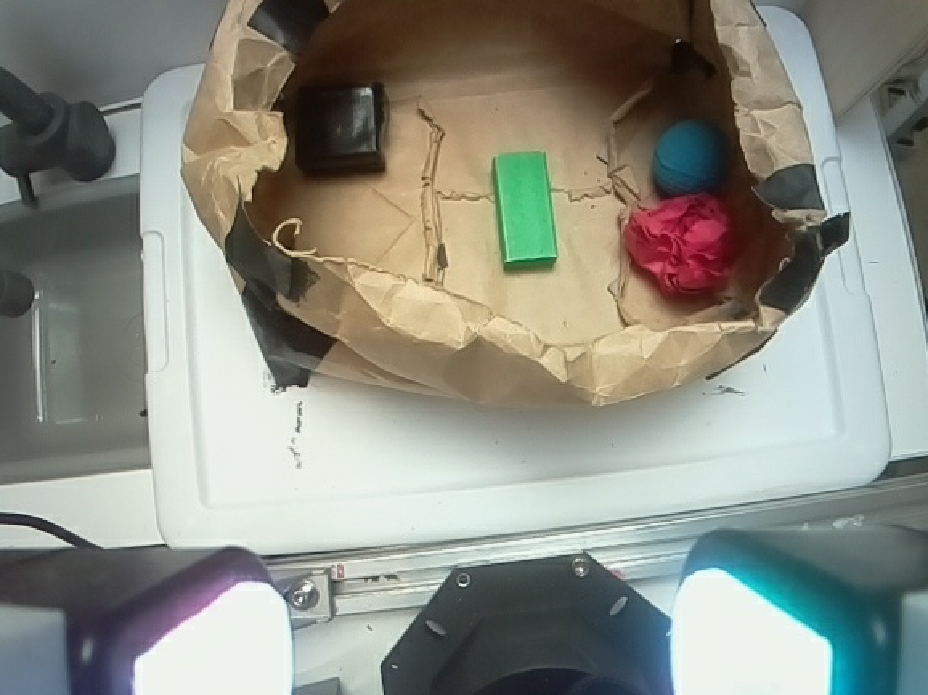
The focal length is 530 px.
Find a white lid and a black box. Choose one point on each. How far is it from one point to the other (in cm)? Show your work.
White lid: at (506, 467), depth ≈ 28.4 cm
Black box: at (341, 127), depth ≈ 28.7 cm
Difference across the image ≈ 20.7 cm
Depth difference = 28.7 - 28.4 = 0.3 cm
Distance = √(difference across the image² + depth difference²) = √(20.7² + 0.3²) = 20.7 cm
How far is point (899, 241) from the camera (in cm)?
28.4
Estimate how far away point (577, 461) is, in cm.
28.2
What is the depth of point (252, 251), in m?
0.188
